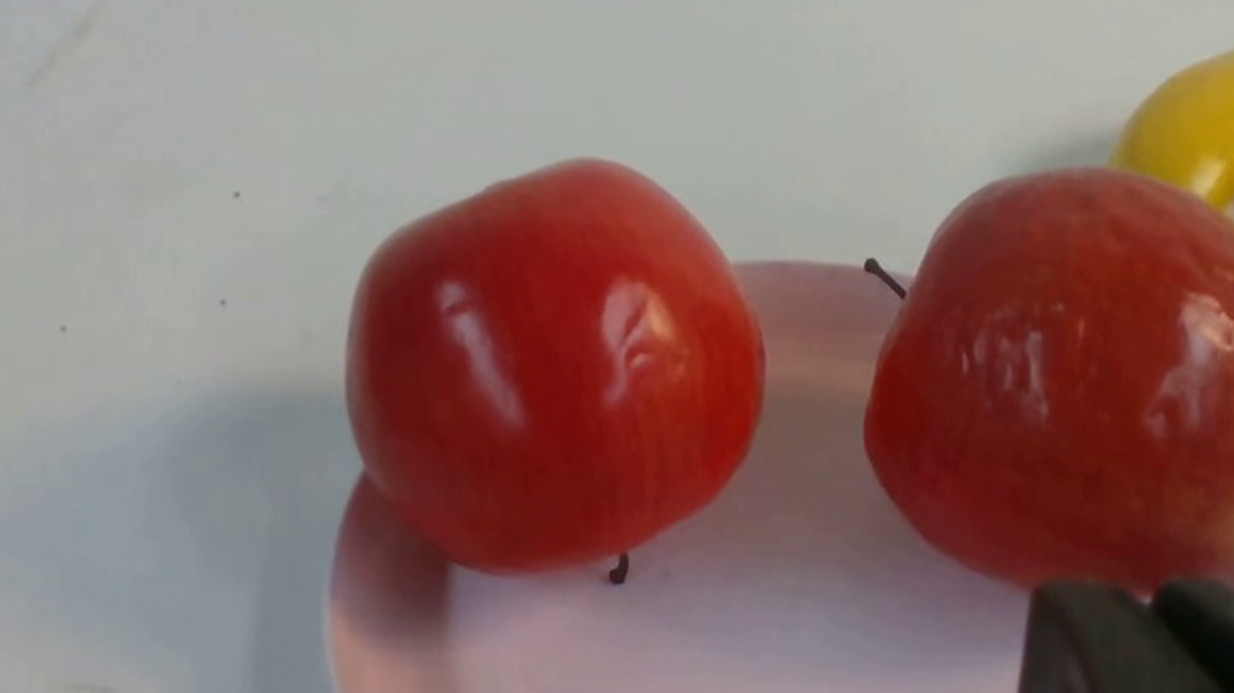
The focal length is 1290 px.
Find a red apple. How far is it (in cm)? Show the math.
Position in the image: (1096, 373)
Endpoints: (1003, 575), (1182, 191)
Size in the image = sqrt((1182 - 1003)^2 + (575 - 191)^2) = 424 px
Physical size: about 6.9 cm
Depth = focal length * physical size / size in the image = 1290 * 6.9 / 424 = 21.0 cm
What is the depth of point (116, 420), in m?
0.313
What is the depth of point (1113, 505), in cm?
20.0
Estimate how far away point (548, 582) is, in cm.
27.0
